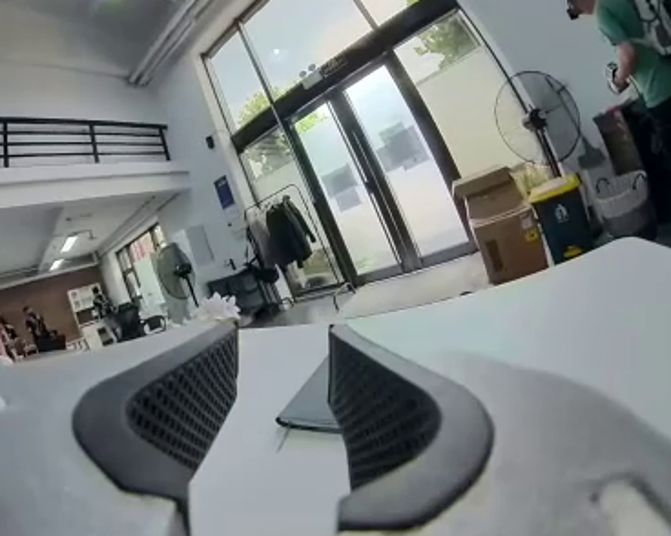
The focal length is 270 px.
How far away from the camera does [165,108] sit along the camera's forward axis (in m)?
3.756

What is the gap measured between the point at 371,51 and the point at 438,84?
0.859 meters

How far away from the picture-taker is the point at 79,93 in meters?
2.497

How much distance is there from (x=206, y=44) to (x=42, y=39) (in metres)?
2.843

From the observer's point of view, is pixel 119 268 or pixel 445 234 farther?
pixel 119 268

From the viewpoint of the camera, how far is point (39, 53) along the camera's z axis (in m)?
1.774

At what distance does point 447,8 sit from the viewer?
204.9 centimetres

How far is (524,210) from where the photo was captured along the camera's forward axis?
1910mm

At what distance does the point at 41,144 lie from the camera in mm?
2045

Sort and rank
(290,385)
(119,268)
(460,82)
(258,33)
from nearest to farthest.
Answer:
1. (290,385)
2. (460,82)
3. (258,33)
4. (119,268)

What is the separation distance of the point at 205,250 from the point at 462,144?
3.878 m

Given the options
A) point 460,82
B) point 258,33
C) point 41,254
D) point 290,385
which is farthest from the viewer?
point 41,254

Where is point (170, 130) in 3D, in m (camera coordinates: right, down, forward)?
(-2.882, -2.316, 3.846)

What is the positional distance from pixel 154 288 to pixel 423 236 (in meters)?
5.434

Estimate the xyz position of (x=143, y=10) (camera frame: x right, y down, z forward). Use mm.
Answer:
(-3191, -4252, 2585)

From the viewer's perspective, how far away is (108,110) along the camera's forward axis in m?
2.944

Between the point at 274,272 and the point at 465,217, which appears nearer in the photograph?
the point at 465,217

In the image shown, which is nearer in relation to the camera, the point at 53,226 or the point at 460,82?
the point at 460,82

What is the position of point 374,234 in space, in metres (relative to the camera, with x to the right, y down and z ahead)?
(0.473, -0.391, 3.344)

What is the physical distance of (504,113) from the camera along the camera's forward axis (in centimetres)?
233.0

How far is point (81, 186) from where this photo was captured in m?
2.453

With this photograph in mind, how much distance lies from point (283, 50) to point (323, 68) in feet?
2.534

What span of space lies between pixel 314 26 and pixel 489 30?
7.005ft
